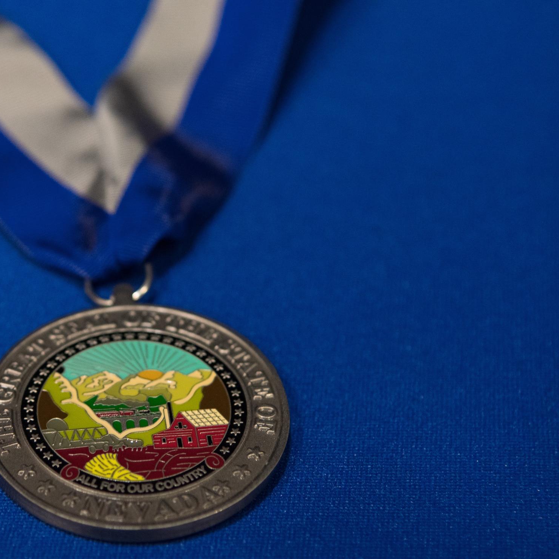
I'd like the distance from the camera to the silver medal at (132, 421). Measure in mm. Roughly is fine. Just the number.
250
Say the depth of the metal jump ring at (113, 296). Measure in mm. Roughly is fine. Just the number.
285
Range to point (459, 61), in mm? Roughly is fine. Just the number.
371
What's nearer the camera in this picture, the silver medal rim at (164, 497) or point (160, 133)?
silver medal rim at (164, 497)
From the silver medal at (132, 421), how far is point (464, 395), in mm? Roughly is fine. Just the number.
74
What distance separates point (401, 449) from the camera, in mm? Roughly is fine. Just the number.
251
Tell me if point (464, 395) is beyond 100 mm from the camera. True or false?
true
I need the actual distance from point (401, 449) to point (160, 133), not the on-screen one. Measure in mm. Roughly is fine. Just the number.
122
